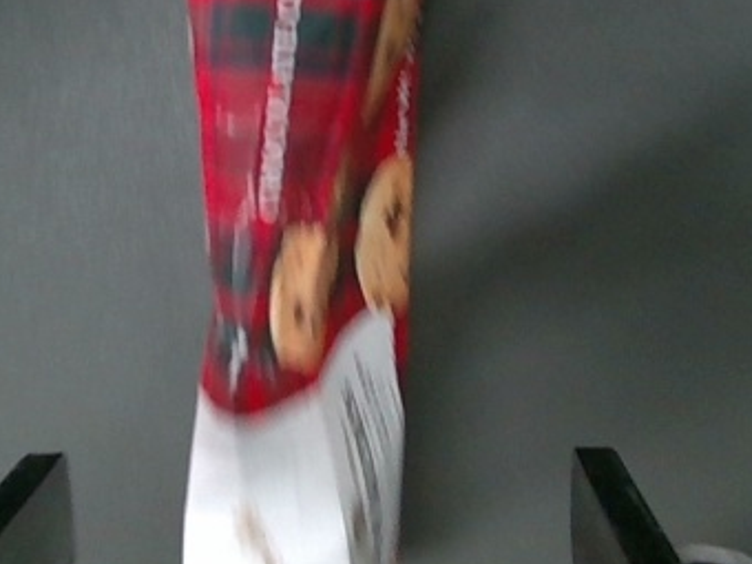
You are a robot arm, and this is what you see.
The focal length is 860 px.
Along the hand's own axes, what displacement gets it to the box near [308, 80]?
Left: 0.2 cm, up: 7.0 cm and forward: 2.0 cm.
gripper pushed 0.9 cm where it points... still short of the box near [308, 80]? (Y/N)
Y.
